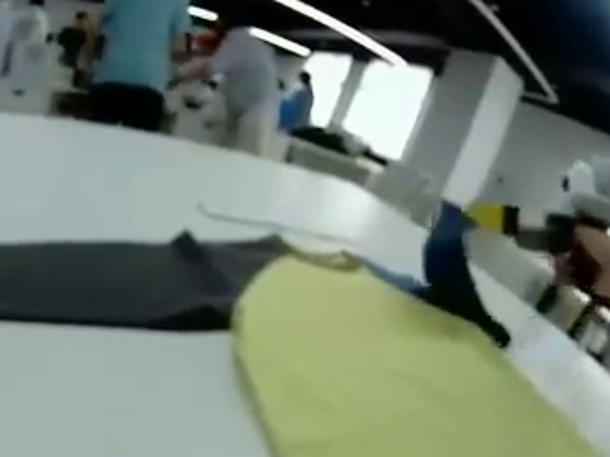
Say the depth of the spot at (330, 56). (Unit: metres) Roughly is fine.
approx. 6.2 meters

Say the depth of the spot at (426, 45). (Unit: metres) Roughly is fine.
approx. 4.7 meters

Say the depth of the spot at (447, 298). (Unit: metres) Roughly is fine.
approx. 0.5 meters

Say the depth of the spot at (467, 192). (Unit: metres) Roughly is fine.
approx. 4.3 meters

Say the depth of the spot at (458, 184). (Unit: metres) Roughly is fine.
approx. 4.2 meters

